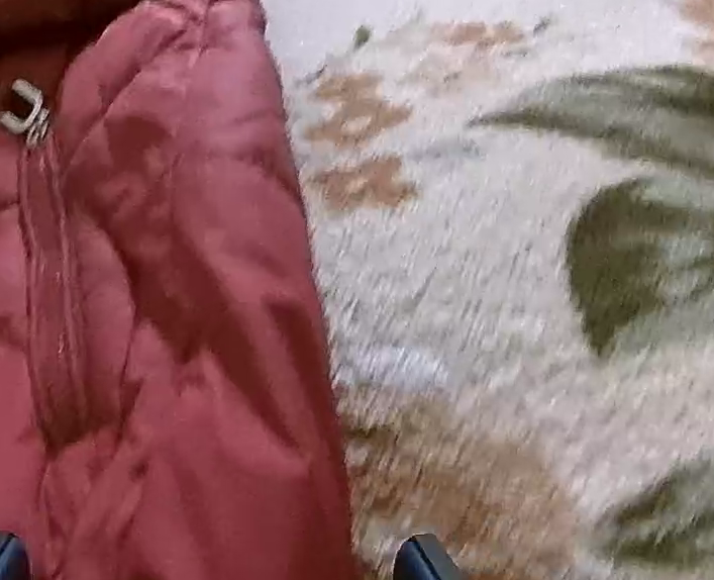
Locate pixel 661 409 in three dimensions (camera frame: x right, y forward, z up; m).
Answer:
(0.075, 0.135, -0.025)

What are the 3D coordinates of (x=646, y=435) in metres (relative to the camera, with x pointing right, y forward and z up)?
(0.070, 0.132, -0.030)

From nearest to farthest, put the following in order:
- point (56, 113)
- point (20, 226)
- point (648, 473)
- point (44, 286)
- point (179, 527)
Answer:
1. point (179, 527)
2. point (648, 473)
3. point (44, 286)
4. point (20, 226)
5. point (56, 113)

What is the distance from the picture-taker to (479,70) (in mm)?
210

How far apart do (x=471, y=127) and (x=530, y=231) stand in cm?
4.5

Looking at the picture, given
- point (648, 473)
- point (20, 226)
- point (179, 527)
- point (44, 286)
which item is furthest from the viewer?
point (20, 226)

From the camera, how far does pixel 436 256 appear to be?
0.553ft

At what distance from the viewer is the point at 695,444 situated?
12.9 cm

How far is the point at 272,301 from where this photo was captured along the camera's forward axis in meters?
0.12

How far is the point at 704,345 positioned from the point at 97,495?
0.15 meters

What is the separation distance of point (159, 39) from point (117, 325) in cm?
11.8

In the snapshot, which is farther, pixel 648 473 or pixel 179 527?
pixel 648 473

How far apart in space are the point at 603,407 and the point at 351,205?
0.301ft

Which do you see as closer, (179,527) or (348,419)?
(179,527)

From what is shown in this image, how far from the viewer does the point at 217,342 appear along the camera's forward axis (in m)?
0.12

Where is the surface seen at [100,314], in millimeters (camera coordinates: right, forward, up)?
(-62, 143, -5)

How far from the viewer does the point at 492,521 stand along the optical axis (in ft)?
0.42

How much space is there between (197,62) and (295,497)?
140 millimetres

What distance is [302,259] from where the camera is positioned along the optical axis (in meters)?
0.13

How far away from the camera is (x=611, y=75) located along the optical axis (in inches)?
7.73

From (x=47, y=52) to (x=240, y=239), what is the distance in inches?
7.01

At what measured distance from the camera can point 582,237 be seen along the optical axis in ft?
0.54

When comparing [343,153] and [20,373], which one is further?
[343,153]
